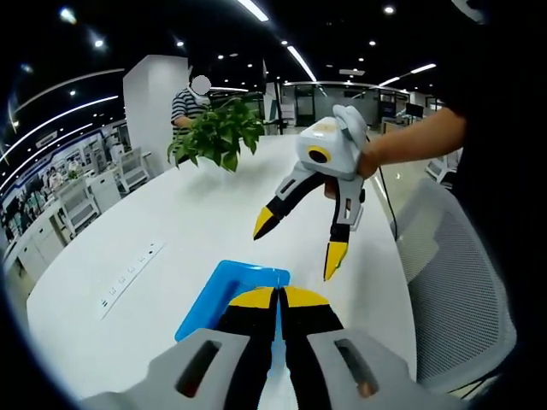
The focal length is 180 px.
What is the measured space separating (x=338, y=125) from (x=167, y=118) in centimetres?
328.4

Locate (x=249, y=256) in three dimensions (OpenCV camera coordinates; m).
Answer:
(-0.061, 0.107, 0.372)

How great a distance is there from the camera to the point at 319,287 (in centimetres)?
29.2

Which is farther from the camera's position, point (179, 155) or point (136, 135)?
point (136, 135)

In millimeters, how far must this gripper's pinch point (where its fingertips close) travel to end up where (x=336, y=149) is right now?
145

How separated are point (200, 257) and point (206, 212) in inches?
7.96

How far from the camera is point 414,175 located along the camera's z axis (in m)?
2.622

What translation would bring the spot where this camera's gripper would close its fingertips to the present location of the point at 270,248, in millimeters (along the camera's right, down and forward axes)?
(-19, 35, 273)

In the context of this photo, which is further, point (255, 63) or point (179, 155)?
point (255, 63)

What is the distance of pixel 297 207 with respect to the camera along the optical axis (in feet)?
1.725

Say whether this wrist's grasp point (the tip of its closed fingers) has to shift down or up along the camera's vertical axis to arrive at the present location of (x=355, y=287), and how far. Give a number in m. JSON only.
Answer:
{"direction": "down", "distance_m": 0.086}

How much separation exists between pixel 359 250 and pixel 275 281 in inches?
7.82

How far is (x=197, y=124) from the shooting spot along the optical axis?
61.8 centimetres

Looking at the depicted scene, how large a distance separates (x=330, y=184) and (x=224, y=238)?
29.3 centimetres

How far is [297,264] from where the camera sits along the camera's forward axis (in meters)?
0.344

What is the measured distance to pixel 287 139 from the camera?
1.551 meters

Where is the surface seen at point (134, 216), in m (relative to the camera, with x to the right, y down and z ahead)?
(-0.565, 0.040, 0.549)

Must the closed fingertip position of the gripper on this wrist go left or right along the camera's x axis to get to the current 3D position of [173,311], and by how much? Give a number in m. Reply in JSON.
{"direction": "left", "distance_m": 0.191}

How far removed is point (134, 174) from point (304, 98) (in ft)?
17.858

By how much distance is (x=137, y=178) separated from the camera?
2046 millimetres

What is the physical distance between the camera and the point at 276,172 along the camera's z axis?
31.86 inches

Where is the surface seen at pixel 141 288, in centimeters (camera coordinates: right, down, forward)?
(-29.7, 17.9, 28.1)

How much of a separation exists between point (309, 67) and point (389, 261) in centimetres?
557.3

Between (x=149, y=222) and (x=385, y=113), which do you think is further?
(x=385, y=113)

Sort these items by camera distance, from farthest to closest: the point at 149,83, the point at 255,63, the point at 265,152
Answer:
1. the point at 255,63
2. the point at 149,83
3. the point at 265,152

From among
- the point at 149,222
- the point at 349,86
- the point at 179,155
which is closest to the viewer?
the point at 149,222

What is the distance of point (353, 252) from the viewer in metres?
0.354
